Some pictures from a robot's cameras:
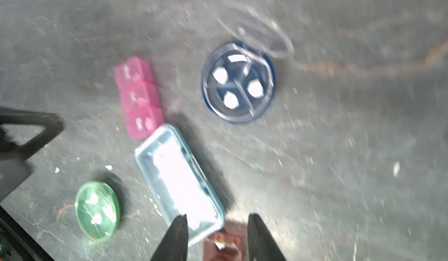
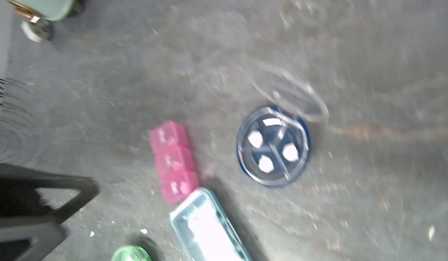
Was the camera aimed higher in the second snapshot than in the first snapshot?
yes
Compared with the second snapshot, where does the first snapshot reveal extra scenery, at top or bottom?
bottom
